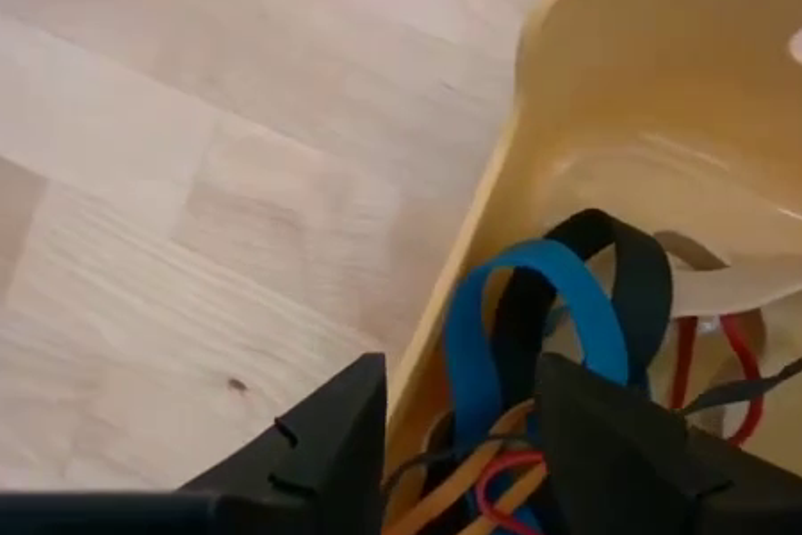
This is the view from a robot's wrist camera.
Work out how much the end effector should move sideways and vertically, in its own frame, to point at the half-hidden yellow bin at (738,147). The gripper should go 3.1 in right and 1.3 in up.
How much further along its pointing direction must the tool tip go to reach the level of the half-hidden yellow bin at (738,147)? I'd say 2.4 in.
